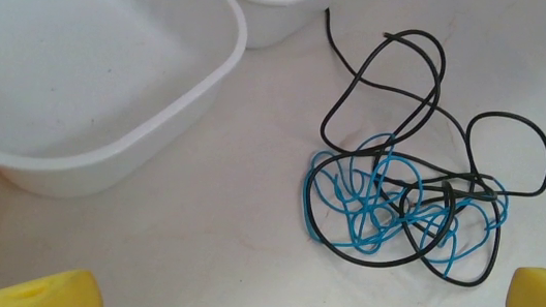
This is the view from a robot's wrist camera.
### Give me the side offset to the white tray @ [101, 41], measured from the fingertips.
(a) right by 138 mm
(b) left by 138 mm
b

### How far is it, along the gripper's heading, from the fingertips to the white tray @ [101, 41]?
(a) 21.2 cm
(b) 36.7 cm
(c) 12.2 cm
a

